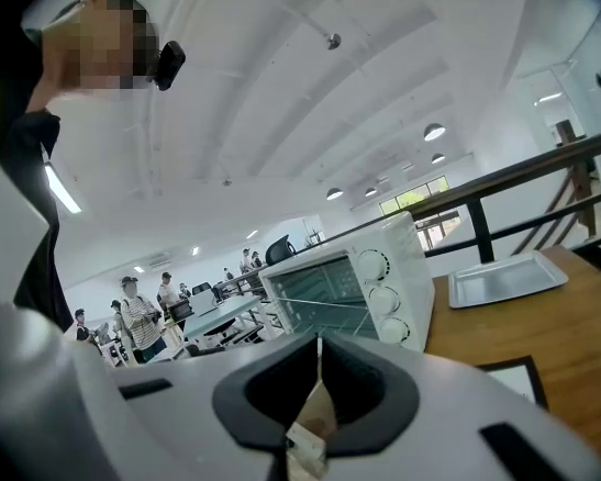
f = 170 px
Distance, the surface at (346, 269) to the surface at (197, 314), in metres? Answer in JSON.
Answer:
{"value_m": 1.98}
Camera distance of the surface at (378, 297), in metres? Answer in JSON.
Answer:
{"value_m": 0.23}
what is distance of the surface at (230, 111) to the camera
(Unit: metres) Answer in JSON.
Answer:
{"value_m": 2.39}
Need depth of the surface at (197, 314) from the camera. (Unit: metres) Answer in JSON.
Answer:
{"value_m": 1.73}
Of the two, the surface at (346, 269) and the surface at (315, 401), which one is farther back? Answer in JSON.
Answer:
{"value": "surface at (346, 269)"}
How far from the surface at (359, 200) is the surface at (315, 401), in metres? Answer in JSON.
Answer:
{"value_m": 6.16}
